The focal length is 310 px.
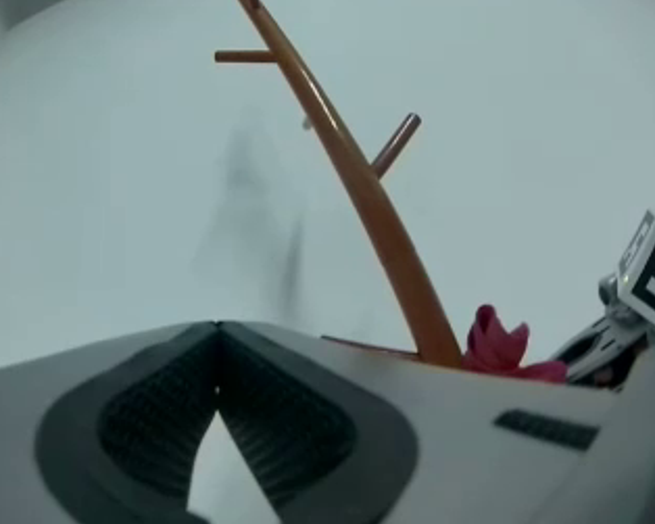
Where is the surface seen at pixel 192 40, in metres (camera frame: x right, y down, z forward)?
(-0.299, -0.536, 0.589)

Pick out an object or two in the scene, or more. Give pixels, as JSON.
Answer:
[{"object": "pole", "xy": [364, 193]}, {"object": "cloth", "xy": [499, 343]}]

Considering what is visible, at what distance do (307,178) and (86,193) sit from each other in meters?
0.442

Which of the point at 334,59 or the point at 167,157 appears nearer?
the point at 167,157

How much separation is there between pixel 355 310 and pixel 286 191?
22.2 cm

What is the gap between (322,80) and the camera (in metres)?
0.588

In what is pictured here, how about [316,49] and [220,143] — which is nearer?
[220,143]

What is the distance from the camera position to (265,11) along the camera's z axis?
0.350 m

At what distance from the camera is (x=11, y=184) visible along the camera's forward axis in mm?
464

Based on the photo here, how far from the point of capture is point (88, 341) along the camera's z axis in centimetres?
44.3

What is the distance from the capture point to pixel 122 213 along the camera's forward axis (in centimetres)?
49.1

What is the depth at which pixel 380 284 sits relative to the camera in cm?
52.0

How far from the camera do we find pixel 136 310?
1.530 ft

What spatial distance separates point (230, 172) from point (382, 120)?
307 millimetres

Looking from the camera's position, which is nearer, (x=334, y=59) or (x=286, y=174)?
(x=286, y=174)

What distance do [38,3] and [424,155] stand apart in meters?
1.525

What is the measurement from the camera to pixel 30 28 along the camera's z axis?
56.8cm

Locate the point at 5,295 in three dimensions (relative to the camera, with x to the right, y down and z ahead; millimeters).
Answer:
(-610, 117, 425)
